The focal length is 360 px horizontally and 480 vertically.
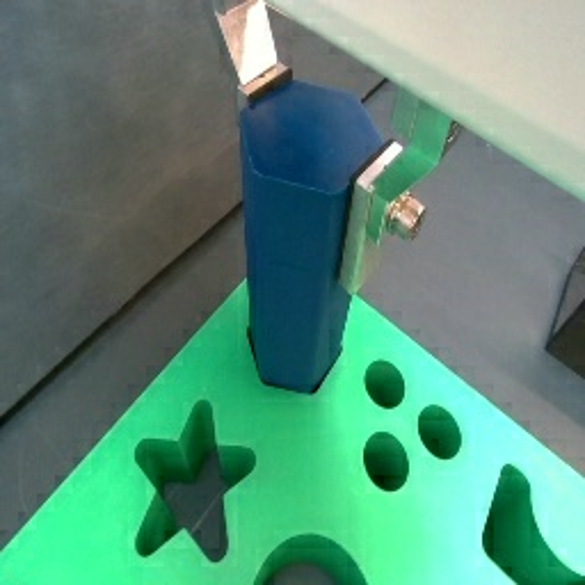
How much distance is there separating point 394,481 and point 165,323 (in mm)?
176

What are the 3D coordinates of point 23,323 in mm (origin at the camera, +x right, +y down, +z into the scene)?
(-164, 13, 222)

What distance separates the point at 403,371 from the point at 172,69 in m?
0.24

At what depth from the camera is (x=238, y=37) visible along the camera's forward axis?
0.12 meters

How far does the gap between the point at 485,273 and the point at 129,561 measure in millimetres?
300

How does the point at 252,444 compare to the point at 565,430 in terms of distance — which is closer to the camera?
the point at 252,444

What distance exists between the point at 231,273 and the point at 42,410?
0.15 metres

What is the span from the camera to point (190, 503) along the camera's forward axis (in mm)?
202

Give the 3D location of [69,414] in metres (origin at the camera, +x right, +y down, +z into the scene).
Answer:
(-0.139, 0.058, 0.228)

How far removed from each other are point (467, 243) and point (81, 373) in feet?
1.06

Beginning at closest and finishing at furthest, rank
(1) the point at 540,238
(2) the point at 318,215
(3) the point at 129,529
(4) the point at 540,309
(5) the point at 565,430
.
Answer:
(2) the point at 318,215 < (3) the point at 129,529 < (5) the point at 565,430 < (4) the point at 540,309 < (1) the point at 540,238

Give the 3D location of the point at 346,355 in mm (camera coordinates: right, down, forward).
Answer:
(32, 24, 191)

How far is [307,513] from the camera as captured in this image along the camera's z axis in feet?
0.50

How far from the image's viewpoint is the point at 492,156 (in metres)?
0.39

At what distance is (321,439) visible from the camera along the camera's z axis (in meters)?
0.17

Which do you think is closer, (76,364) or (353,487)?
(353,487)

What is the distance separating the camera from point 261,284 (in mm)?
136

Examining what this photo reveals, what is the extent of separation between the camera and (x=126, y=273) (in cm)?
26.1

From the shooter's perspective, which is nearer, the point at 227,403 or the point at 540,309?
the point at 227,403

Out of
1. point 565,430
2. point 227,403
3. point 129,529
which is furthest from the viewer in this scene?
point 565,430

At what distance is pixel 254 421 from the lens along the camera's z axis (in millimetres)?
170

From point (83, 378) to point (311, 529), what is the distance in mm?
177

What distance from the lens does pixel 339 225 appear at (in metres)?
0.11
